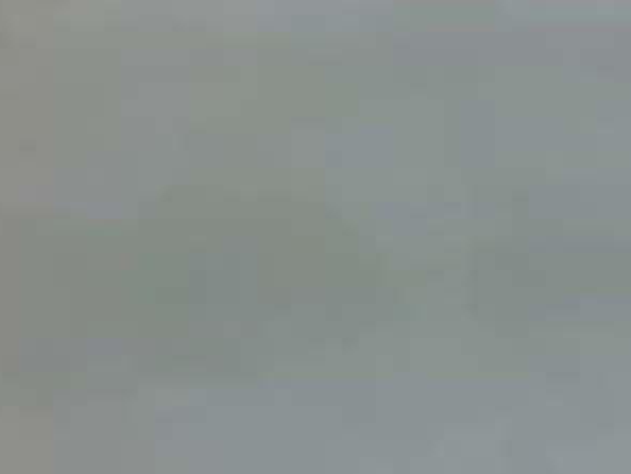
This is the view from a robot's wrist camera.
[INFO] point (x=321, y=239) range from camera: 486 mm
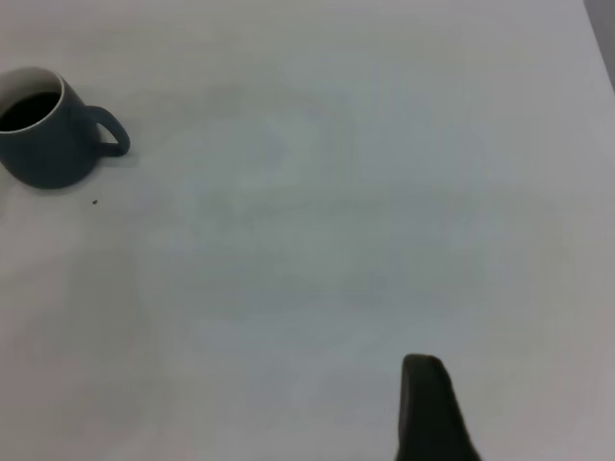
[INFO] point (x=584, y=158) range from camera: 508 mm
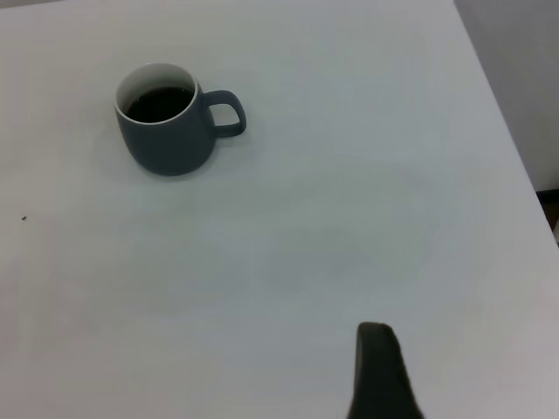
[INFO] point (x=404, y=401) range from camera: 91 mm
